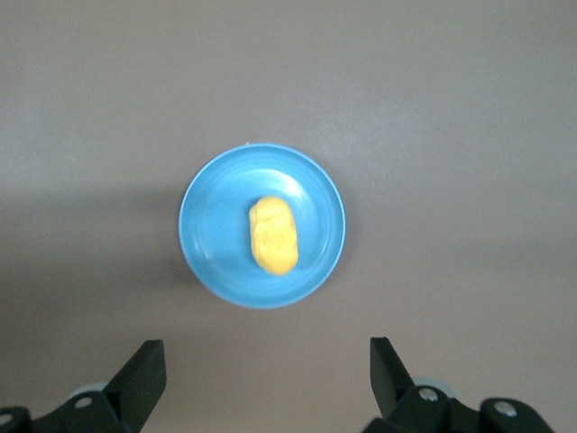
Projected onto the approach axis, the distance from the fingertips to the plate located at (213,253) comes to 0.27 m.
The potato has a depth from the camera of 0.38 m.
Relative to my fingers, the plate is on my left.
